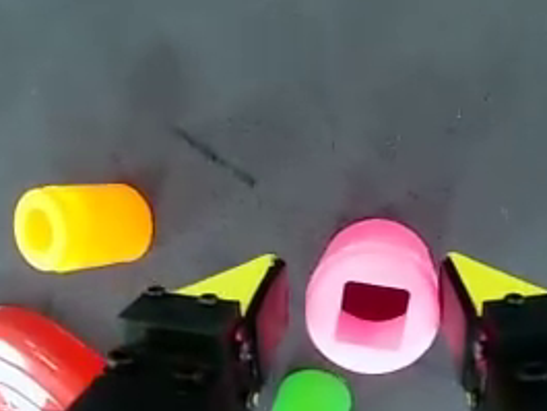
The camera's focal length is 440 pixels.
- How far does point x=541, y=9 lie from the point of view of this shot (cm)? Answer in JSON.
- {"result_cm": 13.2}
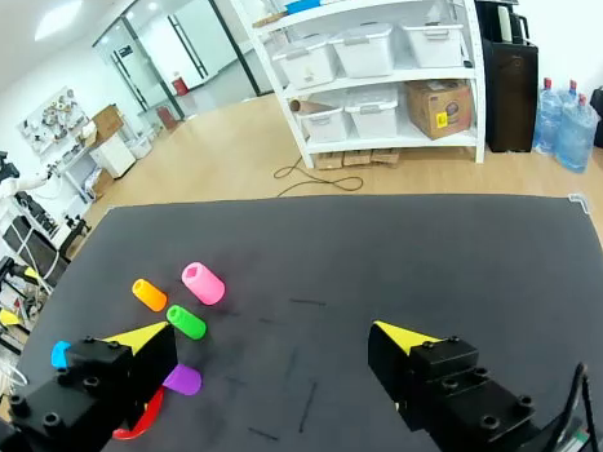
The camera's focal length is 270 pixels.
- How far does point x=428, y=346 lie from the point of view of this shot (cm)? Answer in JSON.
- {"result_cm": 8.1}
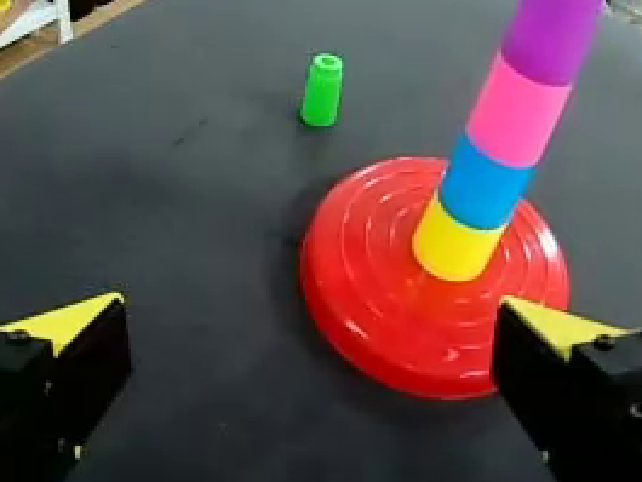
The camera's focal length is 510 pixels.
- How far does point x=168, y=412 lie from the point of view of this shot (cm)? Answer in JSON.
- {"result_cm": 24.0}
